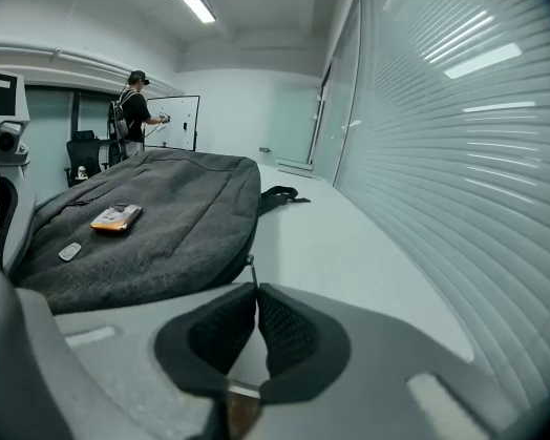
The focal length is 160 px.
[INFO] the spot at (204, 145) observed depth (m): 2.8
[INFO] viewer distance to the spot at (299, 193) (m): 0.5
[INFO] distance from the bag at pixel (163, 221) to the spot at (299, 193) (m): 0.4
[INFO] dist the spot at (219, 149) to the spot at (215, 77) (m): 1.5
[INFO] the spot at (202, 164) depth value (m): 0.3
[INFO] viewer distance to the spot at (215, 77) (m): 2.3
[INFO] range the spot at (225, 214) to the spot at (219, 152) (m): 3.2
